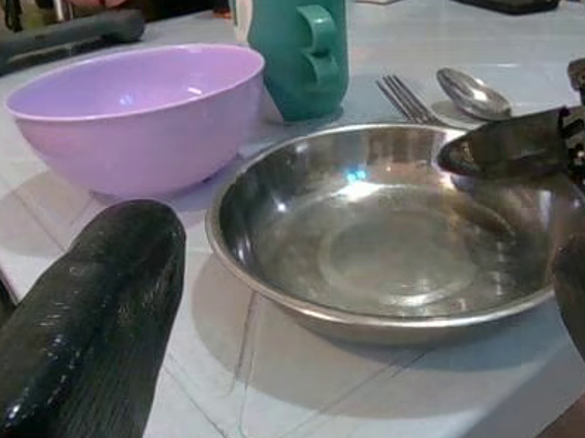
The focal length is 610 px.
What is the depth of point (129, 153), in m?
0.30
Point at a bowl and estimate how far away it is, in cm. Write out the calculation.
Location: (138, 122)
Endpoints: (24, 135), (258, 111)
Apparent span = sqrt((258 - 24)^2 + (135 - 111)^2) = 235 px
Physical span: about 11.9 cm
Distance from the camera = focal length * physical span / apparent span = 610 * 11.9 / 235 = 30.9 cm
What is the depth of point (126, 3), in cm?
84.2
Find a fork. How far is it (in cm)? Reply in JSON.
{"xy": [392, 85], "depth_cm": 42.9}
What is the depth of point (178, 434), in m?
0.20
